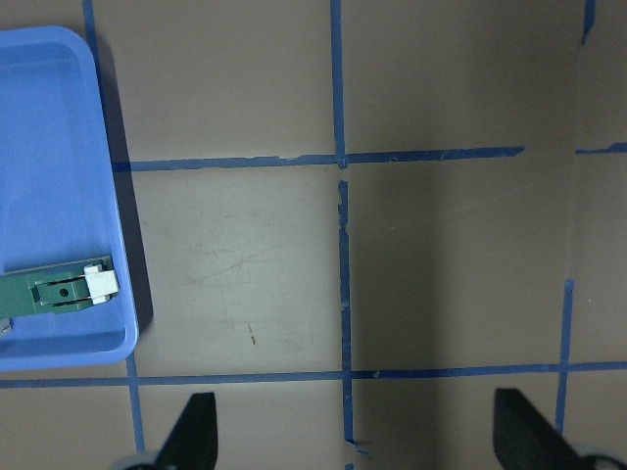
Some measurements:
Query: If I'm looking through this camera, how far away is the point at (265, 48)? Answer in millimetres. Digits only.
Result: 446
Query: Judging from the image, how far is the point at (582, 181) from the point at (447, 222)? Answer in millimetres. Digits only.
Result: 144
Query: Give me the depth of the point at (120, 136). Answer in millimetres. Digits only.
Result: 464
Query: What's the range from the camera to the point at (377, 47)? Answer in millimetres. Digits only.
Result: 445
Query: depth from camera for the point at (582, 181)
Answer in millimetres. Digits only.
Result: 467
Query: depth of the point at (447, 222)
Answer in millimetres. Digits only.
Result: 477
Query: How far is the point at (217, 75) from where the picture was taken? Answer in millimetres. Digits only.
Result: 451
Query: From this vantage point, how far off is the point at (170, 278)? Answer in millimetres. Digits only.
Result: 493
